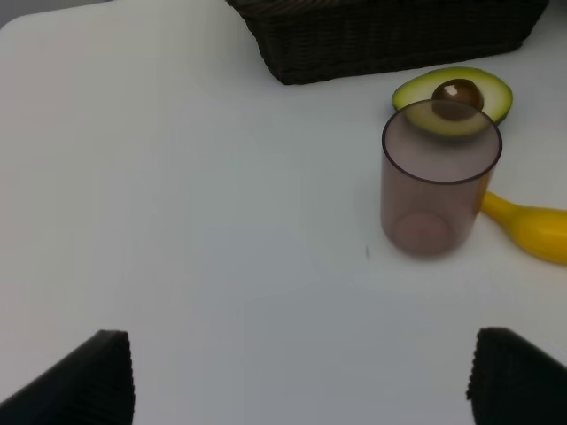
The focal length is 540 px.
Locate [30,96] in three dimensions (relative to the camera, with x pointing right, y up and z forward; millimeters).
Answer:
(-227, 102, 490)

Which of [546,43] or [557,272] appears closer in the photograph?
[557,272]

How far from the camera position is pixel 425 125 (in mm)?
333

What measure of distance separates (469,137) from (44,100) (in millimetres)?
366

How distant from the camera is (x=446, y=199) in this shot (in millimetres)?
309

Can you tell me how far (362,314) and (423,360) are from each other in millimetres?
46

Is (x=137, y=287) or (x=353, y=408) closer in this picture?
(x=353, y=408)

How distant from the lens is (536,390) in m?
0.09

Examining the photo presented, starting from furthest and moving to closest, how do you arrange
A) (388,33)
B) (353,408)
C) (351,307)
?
(388,33) → (351,307) → (353,408)

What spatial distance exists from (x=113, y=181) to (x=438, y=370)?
27.5 cm

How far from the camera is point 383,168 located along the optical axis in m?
0.33

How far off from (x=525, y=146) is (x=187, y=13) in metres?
0.34

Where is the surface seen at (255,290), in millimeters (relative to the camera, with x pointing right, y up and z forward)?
(-18, -55, 365)

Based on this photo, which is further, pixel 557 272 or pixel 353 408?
pixel 557 272

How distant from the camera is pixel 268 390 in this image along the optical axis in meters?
0.33

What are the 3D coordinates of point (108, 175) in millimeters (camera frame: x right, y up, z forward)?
(-139, 27, 431)

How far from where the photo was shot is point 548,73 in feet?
1.55

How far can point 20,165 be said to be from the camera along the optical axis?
442 mm

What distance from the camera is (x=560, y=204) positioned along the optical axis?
0.39 m

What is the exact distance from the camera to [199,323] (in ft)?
1.16

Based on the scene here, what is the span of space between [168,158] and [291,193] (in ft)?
0.35

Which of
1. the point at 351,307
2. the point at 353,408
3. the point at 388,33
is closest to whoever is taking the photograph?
the point at 353,408

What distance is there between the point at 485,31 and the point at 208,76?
244mm
